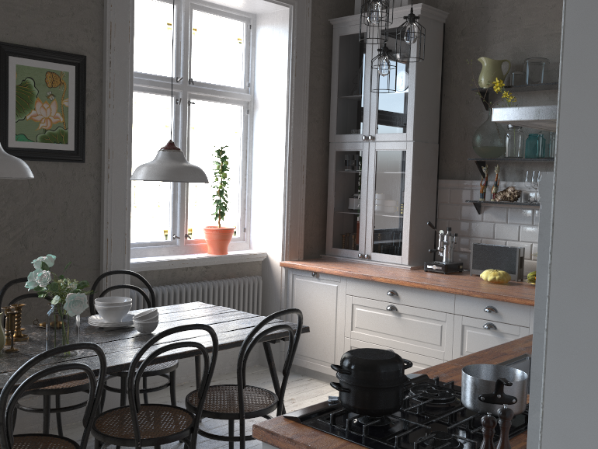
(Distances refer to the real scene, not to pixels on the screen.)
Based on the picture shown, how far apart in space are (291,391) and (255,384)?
296 mm

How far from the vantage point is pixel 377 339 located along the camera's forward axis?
4659 mm

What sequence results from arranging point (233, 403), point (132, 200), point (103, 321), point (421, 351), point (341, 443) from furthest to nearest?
point (132, 200)
point (421, 351)
point (103, 321)
point (233, 403)
point (341, 443)

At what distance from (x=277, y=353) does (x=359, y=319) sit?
2.85 ft

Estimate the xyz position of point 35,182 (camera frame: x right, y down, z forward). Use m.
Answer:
(-1.46, -0.23, 3.82)

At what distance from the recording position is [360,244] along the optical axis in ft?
17.4

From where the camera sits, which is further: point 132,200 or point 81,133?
point 132,200

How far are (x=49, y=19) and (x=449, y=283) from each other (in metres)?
2.85

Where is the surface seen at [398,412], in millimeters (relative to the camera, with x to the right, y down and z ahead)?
(275, 518, 1902)

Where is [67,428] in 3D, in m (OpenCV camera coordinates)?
(-1.34, 1.18, 3.99)

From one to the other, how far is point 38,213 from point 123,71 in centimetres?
100

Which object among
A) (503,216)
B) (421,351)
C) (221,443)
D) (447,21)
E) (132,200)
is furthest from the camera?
(132,200)

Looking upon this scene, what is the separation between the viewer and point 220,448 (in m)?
3.77

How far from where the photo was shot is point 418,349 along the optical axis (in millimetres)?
4435

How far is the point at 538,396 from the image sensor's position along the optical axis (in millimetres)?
1249

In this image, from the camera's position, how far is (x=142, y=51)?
8.83 metres

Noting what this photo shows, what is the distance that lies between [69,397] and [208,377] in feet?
5.16

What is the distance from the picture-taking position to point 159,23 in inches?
354

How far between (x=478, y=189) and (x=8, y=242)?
3.17 metres

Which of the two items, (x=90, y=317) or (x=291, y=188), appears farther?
(x=291, y=188)

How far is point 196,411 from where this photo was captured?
286cm

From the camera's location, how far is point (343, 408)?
189 cm

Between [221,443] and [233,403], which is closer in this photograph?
[233,403]
